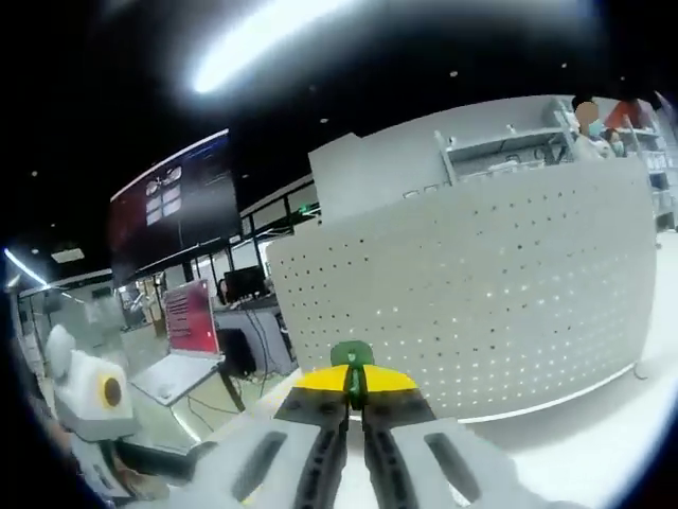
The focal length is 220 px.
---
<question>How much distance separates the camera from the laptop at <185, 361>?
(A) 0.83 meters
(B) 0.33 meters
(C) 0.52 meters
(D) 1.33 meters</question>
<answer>(C) 0.52 meters</answer>
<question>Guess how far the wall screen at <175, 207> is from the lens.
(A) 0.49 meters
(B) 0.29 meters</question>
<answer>(A) 0.49 meters</answer>
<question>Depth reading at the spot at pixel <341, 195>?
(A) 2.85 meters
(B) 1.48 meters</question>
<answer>(A) 2.85 meters</answer>
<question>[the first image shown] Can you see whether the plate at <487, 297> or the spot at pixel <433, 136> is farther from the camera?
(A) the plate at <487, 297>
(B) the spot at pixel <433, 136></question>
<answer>(B) the spot at pixel <433, 136></answer>
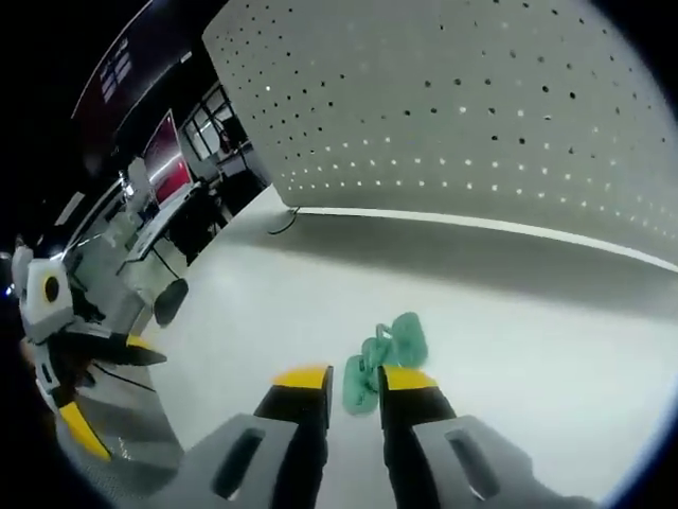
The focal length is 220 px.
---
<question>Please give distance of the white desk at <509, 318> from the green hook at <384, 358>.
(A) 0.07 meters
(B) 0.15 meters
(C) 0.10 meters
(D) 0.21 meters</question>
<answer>(C) 0.10 meters</answer>
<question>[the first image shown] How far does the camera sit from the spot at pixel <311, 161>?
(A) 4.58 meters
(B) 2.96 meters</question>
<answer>(B) 2.96 meters</answer>
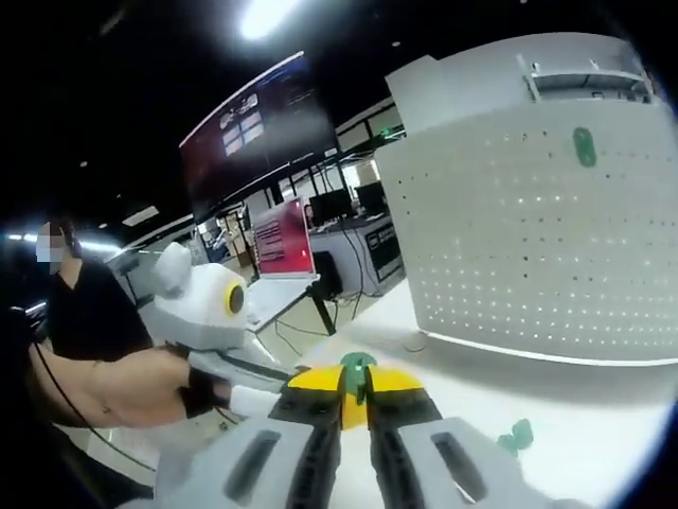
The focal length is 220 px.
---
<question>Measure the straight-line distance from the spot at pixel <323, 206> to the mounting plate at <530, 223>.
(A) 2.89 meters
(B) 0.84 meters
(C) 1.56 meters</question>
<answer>(A) 2.89 meters</answer>
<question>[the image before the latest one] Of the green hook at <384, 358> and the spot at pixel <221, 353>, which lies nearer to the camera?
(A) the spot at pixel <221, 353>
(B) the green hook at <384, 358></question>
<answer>(B) the green hook at <384, 358></answer>
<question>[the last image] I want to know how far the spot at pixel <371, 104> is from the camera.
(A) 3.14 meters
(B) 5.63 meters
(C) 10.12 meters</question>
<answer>(A) 3.14 meters</answer>
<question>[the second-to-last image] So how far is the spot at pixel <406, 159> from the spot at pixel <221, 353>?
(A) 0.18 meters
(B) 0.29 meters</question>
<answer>(B) 0.29 meters</answer>
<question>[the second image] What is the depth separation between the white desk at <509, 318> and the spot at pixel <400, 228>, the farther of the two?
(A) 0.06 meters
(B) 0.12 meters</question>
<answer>(B) 0.12 meters</answer>
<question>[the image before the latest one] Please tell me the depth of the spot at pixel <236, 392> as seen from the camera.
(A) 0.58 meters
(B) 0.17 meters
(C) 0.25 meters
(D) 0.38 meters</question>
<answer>(B) 0.17 meters</answer>
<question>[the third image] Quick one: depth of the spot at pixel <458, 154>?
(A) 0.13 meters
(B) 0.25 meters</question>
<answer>(B) 0.25 meters</answer>
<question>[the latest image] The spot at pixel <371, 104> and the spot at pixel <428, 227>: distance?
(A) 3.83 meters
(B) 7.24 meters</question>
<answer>(A) 3.83 meters</answer>
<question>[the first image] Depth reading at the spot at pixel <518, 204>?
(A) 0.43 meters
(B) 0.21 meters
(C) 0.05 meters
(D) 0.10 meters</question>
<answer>(B) 0.21 meters</answer>
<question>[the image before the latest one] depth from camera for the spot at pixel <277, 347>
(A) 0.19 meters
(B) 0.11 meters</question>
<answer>(A) 0.19 meters</answer>
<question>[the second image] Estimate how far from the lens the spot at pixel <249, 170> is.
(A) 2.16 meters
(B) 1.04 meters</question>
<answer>(A) 2.16 meters</answer>
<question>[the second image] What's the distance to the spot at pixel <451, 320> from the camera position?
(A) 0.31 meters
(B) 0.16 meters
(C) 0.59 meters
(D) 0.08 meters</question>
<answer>(B) 0.16 meters</answer>
